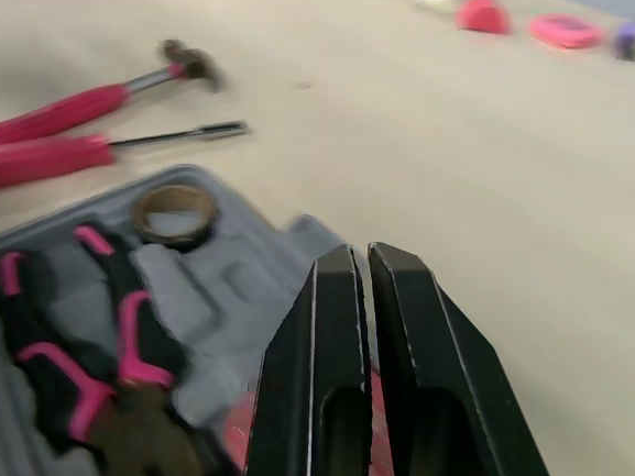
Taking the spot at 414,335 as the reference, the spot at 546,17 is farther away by 391 mm.
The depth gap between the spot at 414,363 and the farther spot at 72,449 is 77 mm.
